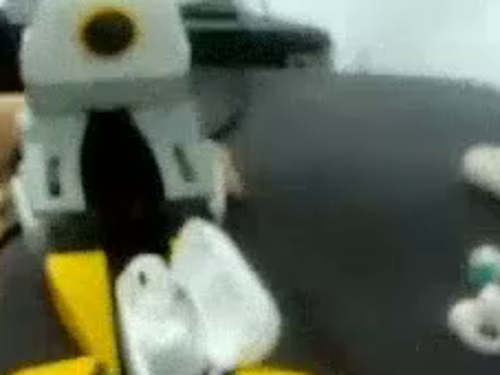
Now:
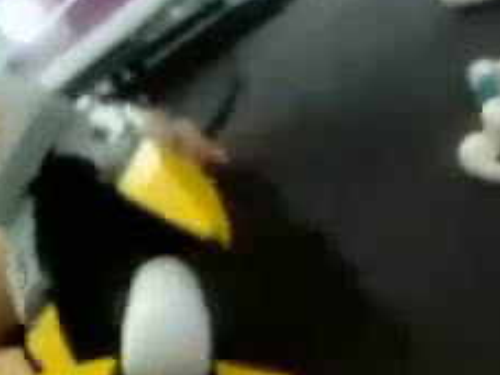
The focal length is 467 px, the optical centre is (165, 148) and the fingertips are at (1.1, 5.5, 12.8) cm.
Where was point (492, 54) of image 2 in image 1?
[497, 248]
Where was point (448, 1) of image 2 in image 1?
[471, 177]
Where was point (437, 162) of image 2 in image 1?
[423, 301]
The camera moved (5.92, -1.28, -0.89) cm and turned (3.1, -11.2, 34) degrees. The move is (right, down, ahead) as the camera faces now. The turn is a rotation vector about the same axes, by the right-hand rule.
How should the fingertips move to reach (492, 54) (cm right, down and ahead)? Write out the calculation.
Match in image 1: (497, 248)
Lens distortion: too large to triangulate
Depth by eye ≈ 17.5 cm
Right of the camera ≈ 15.2 cm
Down from the camera ≈ -4.4 cm
From the fingertips = (right, down, depth) − fingertips = (15.2, -4.4, 17.5) − (1.1, 5.5, 12.8) = (14.1, -9.9, 4.7) cm
Between the fingers? no
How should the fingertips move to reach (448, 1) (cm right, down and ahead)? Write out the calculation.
Match in image 1: (471, 177)
Lens distortion: noticeable, but triangulation still works here
Corrected for the turn = (471, 177) rotated by (-3.1, 11.2, -34) degrees = (578, -26)
Disparity in x = 578 − 448 = 130 px
Pixels from centre = 578 − 165 = 413 px
Depth = (focal length × move right − pixels from centre × move ahead) ÷ disparity = (467 × 5.92 − 413 × (-0.89)) ÷ 130 = (2764.64 − (-367.57)) ÷ 130 = 3132.21 ÷ 130 = 24.1 cm
Right of the camera ≈ 17.5 cm
Down from the camera ≈ -9.1 cm
From the fingertips = (right, down, depth) − fingertips = (17.5, -9.1, 24.1) − (1.1, 5.5, 12.8) = (16.4, -14.6, 11.3) cm
Between the fingers? no
